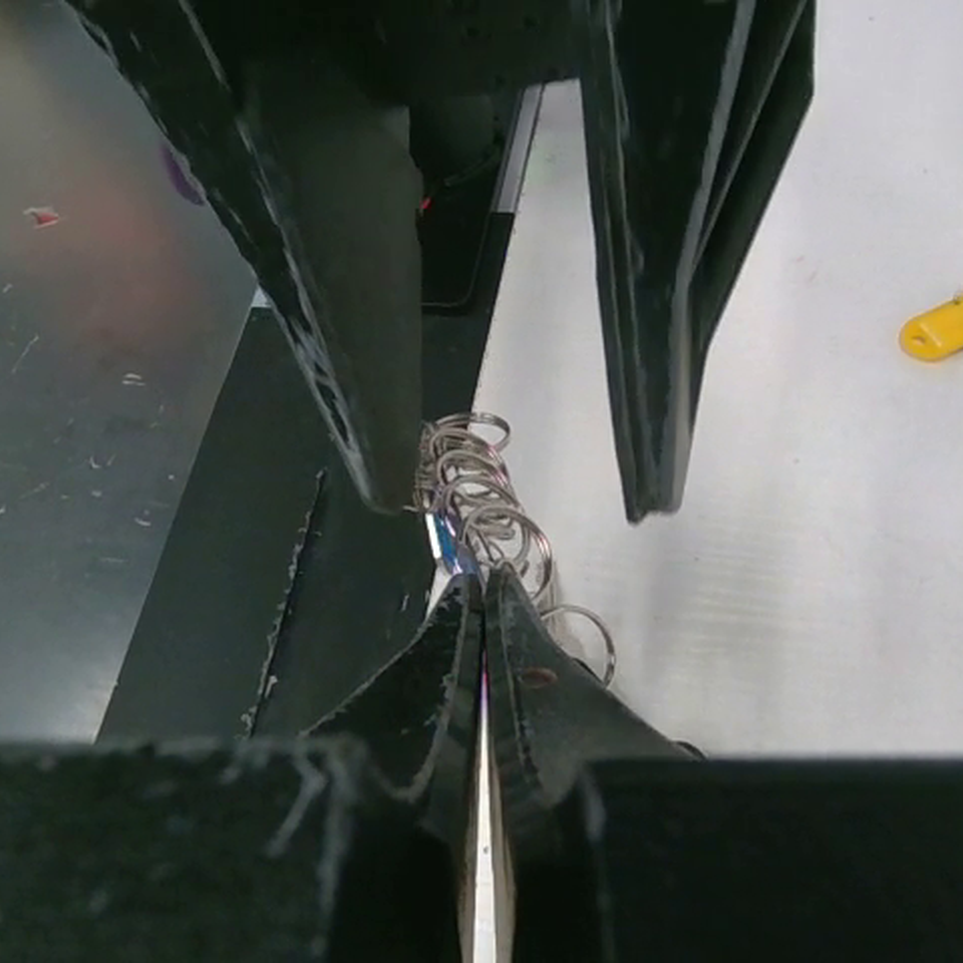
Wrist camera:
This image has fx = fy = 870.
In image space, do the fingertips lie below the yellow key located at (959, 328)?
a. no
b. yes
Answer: b. yes
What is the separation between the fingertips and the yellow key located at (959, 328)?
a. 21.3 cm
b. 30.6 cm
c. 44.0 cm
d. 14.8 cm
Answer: b. 30.6 cm
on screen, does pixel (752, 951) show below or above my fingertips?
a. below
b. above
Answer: a. below
